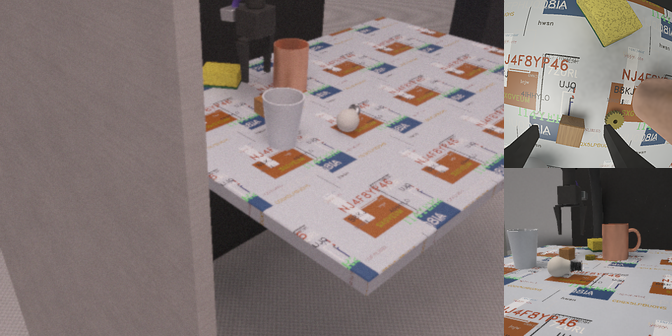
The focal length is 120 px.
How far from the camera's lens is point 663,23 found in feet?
0.60

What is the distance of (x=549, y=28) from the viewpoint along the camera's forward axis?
17.0 centimetres

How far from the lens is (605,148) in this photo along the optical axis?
7.91 inches

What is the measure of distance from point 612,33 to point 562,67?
0.09 metres

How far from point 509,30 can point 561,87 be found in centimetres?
13.9

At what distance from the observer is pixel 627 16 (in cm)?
13.8

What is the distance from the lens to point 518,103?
0.18m

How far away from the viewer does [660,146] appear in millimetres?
214

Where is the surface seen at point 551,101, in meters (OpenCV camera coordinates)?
(-0.058, 0.027, 0.183)

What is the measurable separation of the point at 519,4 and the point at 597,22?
0.15 meters

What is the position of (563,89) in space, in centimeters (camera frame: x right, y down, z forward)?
(-3.7, 0.9, 18.3)

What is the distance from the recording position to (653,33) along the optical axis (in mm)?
184

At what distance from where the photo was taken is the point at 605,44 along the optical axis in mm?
159

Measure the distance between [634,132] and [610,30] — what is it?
179mm

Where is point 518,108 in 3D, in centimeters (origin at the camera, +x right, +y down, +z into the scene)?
(-11.9, 4.3, 18.0)

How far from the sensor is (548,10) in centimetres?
16.6
